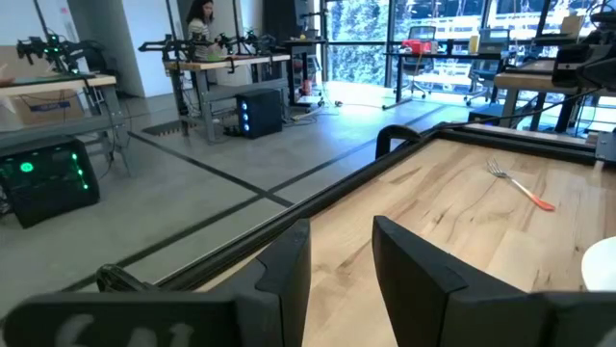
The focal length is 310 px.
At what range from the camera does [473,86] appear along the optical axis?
4221mm

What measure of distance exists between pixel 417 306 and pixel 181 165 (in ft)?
10.23

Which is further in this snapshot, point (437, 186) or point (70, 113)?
point (70, 113)

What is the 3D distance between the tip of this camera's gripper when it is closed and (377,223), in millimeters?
15

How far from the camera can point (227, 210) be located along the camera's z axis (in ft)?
7.04

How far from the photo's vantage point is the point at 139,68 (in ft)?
17.34

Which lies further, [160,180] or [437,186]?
[160,180]

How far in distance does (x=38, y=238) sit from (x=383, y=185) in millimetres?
2287

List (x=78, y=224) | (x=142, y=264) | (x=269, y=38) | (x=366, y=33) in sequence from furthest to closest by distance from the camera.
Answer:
(x=366, y=33)
(x=269, y=38)
(x=78, y=224)
(x=142, y=264)

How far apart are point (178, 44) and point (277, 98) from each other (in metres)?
1.18

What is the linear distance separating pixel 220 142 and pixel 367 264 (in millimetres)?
3380

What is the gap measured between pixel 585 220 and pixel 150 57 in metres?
6.22

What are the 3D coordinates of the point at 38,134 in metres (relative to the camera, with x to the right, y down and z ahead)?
(-1.899, -0.295, 2.145)

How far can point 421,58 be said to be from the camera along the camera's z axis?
170.60 inches

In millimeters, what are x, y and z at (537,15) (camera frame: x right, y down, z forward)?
(2582, -1835, 3521)

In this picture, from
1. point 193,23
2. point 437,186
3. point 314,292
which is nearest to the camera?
point 314,292

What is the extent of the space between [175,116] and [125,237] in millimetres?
3014

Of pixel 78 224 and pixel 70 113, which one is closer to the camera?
pixel 78 224

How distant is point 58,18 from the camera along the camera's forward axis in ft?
14.52

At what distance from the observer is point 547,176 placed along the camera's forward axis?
1.834 ft

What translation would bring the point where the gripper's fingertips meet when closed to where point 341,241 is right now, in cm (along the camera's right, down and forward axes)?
(2.9, 6.5, 29.6)

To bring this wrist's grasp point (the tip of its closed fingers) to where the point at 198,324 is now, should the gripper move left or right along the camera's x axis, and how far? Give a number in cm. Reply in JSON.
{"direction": "left", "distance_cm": 2.3}

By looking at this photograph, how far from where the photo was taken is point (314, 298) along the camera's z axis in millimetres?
320

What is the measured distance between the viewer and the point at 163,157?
10.262 ft

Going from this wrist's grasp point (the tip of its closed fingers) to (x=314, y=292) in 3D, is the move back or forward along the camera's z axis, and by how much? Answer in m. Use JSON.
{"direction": "forward", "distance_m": 0.217}

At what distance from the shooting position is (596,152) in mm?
594

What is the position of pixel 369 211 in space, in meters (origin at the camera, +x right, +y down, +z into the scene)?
(0.087, 0.052, 0.472)
